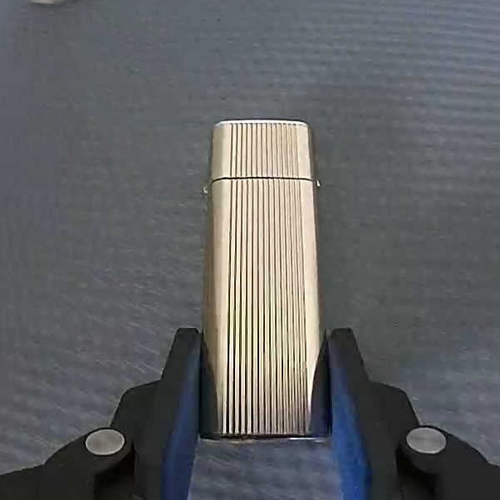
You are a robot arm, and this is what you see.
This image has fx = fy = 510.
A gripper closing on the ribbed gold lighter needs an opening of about 1.1 inches.
